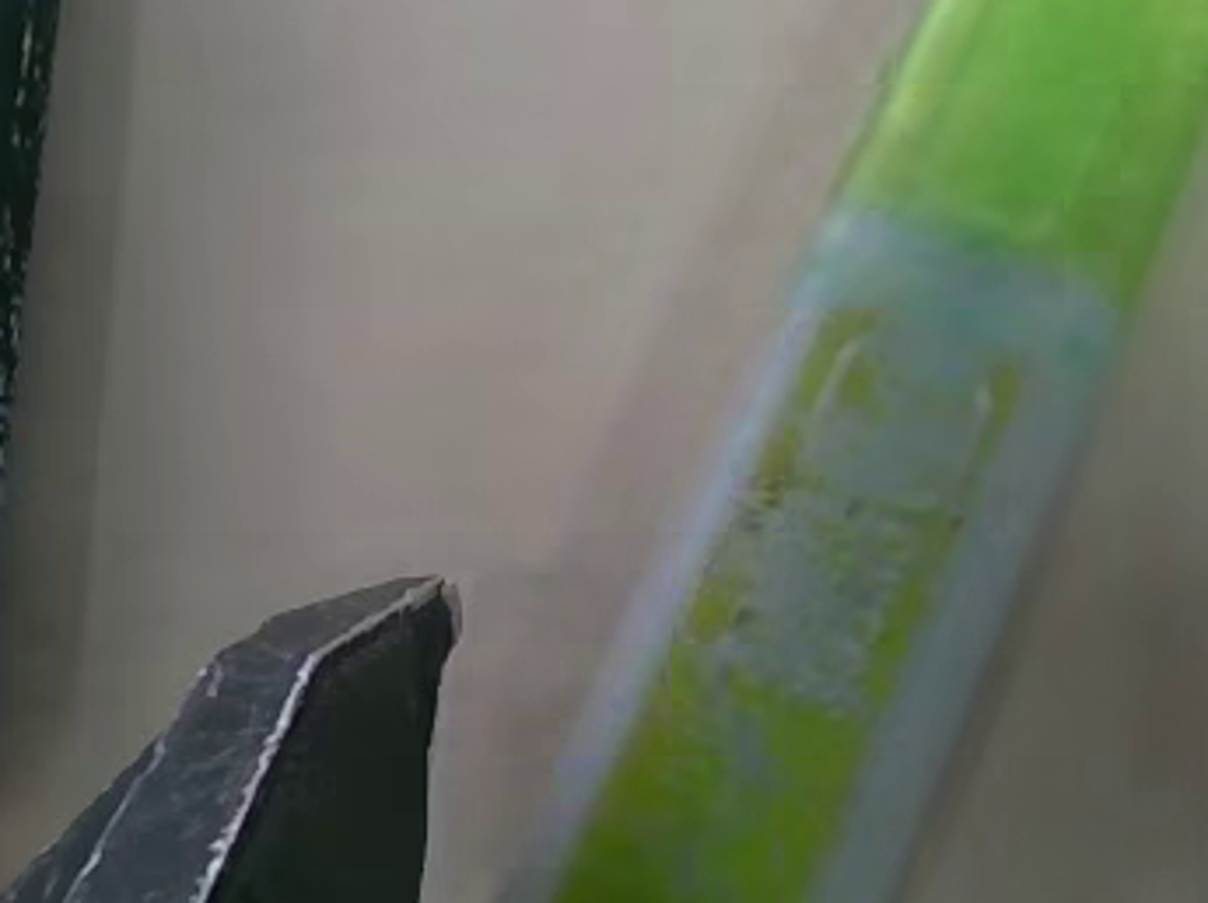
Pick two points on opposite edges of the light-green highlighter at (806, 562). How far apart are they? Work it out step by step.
Physical size ≈ 2.4 cm
Edge pixels: (699, 512), (994, 650)
Apparent size = √((994 - 699)² + (650 - 512)²) = 326 px
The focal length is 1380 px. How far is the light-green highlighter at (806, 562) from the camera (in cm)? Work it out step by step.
Distance = focal length · physical size / apparent size = 1380 · 2.4 / 326 = 10.2 cm
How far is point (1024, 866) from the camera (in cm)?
10.2
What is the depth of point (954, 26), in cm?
11.2
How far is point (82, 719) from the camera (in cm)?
11.1
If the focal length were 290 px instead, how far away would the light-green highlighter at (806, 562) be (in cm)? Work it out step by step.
Distance = focal length · physical size / apparent size = 290 · 2.4 / 326 = 2.1 cm
